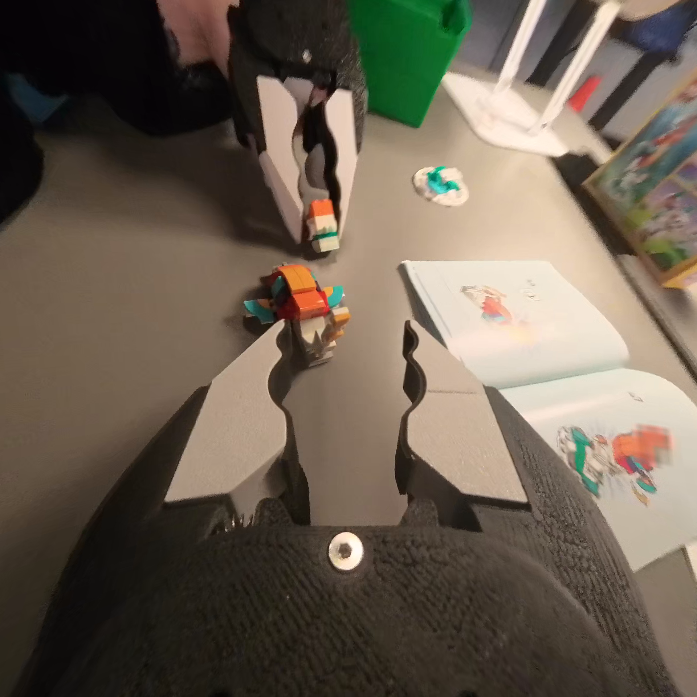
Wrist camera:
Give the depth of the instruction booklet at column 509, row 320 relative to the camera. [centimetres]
~23.8 centimetres
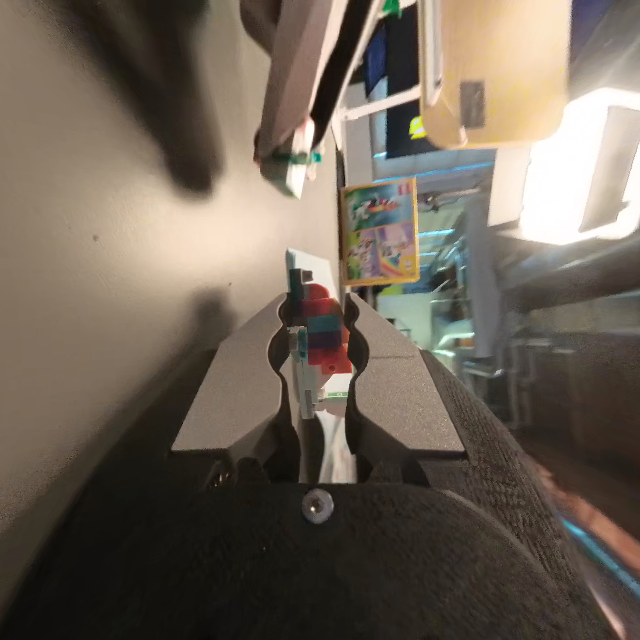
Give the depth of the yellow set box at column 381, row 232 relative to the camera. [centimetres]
~51.6 centimetres
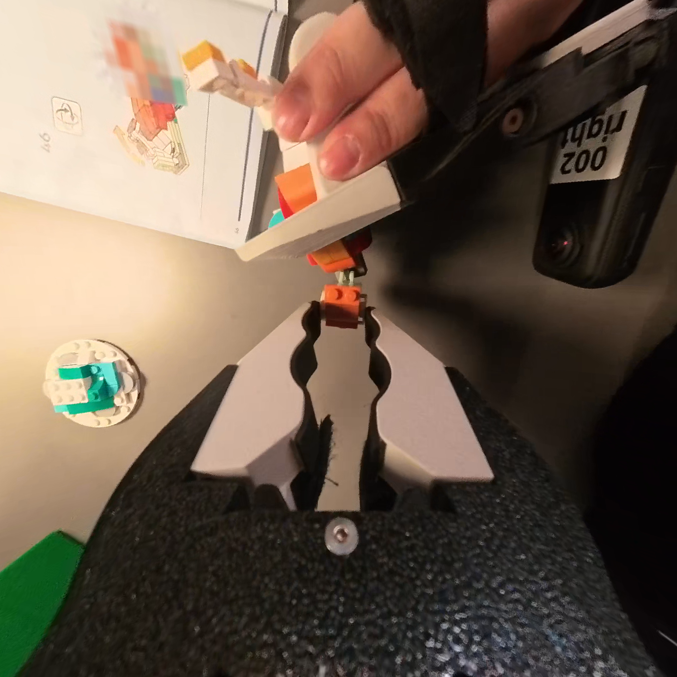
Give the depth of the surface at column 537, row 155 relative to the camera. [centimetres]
~16.8 centimetres
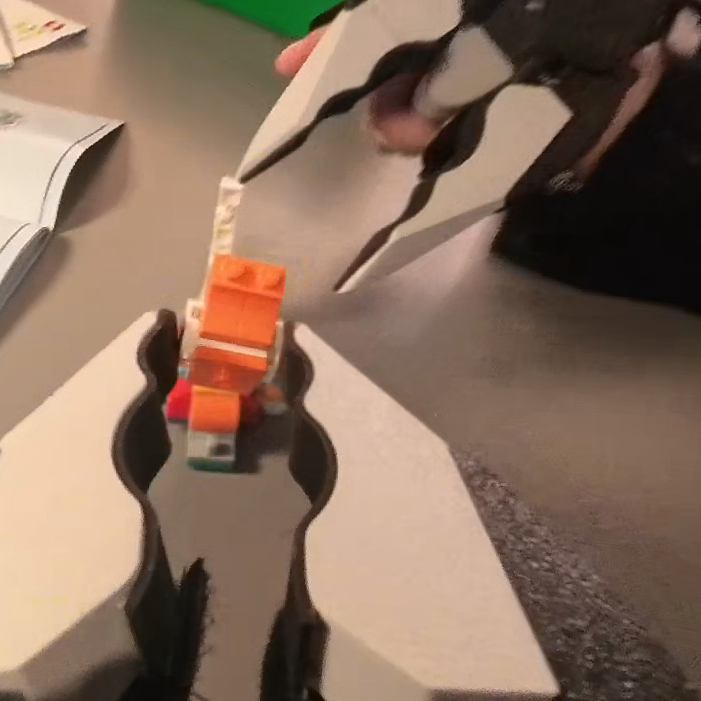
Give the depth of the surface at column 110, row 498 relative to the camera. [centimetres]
~7.9 centimetres
